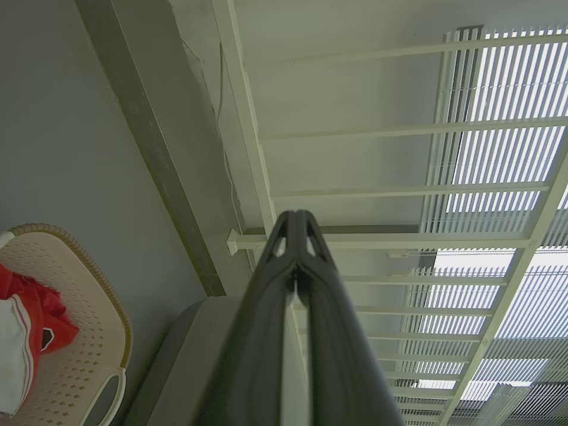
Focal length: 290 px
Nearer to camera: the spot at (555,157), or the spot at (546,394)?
spot at (555,157)

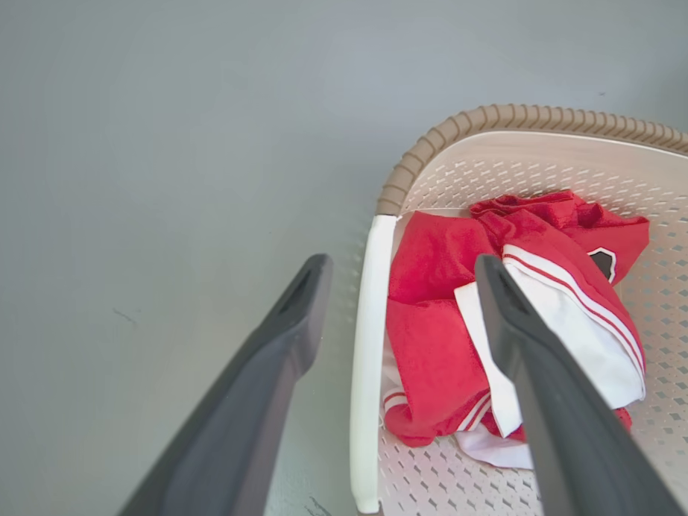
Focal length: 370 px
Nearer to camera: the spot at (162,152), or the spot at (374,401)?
spot at (374,401)

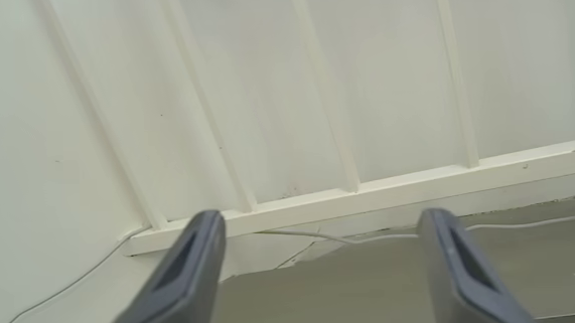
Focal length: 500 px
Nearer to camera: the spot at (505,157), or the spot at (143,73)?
spot at (505,157)

